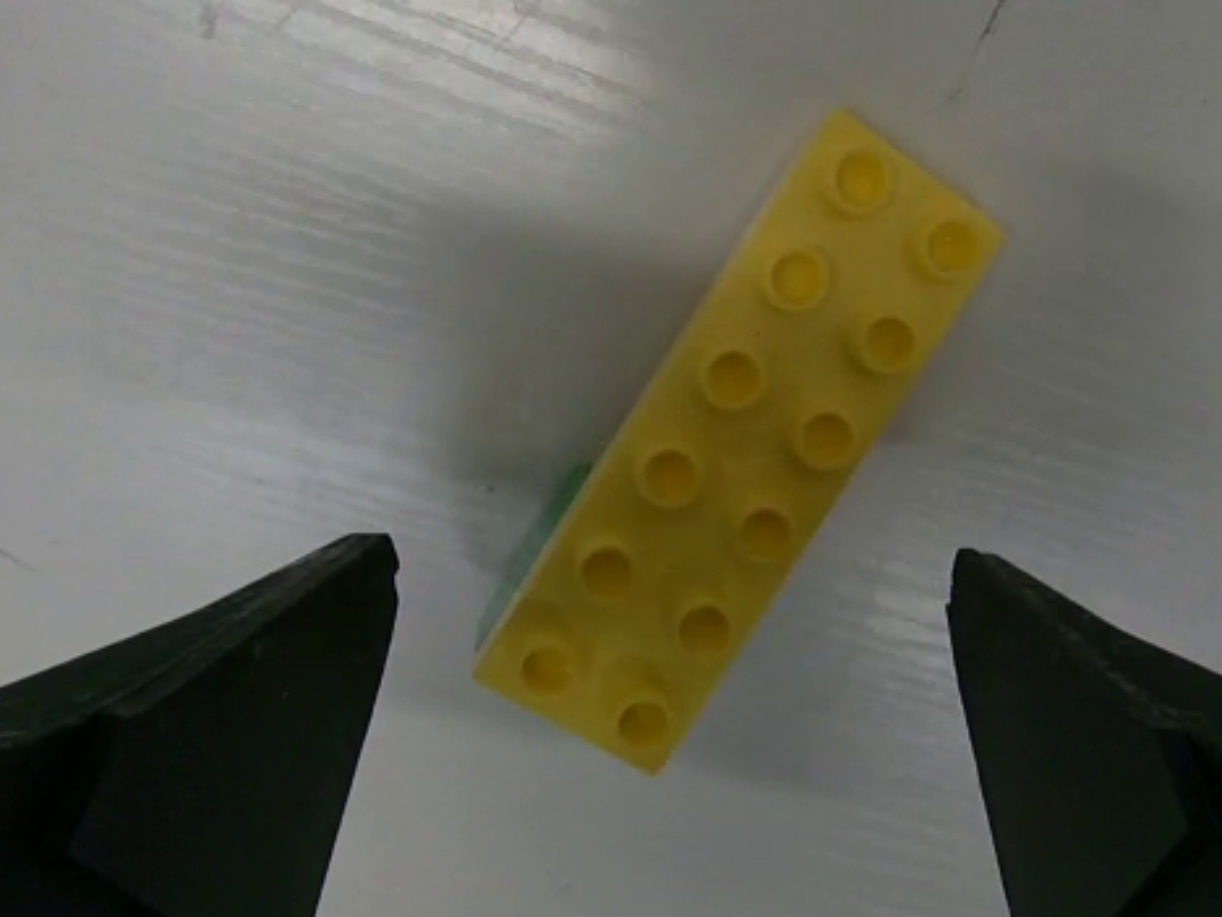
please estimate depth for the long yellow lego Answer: 15 centimetres, roughly.
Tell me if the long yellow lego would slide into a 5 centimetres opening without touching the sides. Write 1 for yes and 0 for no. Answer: 1
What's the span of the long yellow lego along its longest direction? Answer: It measures roughly 10 centimetres.
